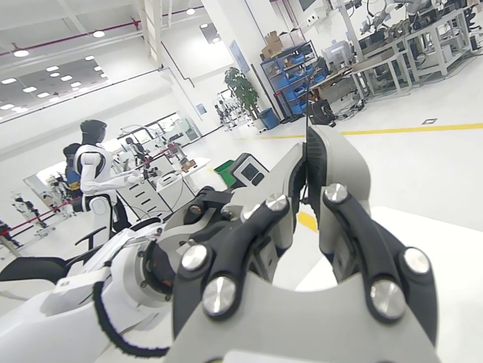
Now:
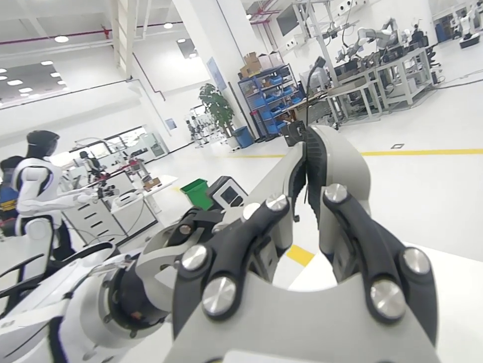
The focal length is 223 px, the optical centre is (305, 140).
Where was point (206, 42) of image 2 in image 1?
[227, 25]
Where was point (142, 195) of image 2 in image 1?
[181, 176]
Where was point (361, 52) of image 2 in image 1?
[388, 21]
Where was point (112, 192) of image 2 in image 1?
[156, 173]
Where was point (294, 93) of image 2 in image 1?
[317, 71]
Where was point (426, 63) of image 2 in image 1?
[463, 27]
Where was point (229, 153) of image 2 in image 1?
[256, 135]
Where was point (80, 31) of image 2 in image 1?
[113, 25]
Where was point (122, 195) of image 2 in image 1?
[164, 175]
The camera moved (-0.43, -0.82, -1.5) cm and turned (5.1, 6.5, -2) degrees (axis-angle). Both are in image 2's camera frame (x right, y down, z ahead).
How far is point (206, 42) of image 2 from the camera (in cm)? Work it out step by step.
Same point in image 1: (227, 25)
Lens distortion: small
Corrected for the turn = (227, 25) rotated by (-5.1, -6.5, 2) degrees = (205, 41)
Shift in x = 205 - 206 = -1 px, too small to triangulate
Depth by eye ~ 444.6 cm
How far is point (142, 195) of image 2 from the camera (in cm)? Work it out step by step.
Same point in image 1: (181, 176)
Lens distortion: small
Corrected for the turn = (181, 176) rotated by (-5.1, -6.5, 2) degrees = (141, 195)
Shift in x = 141 - 142 = -1 px, too small to triangulate
Depth by eye ~ 213.9 cm
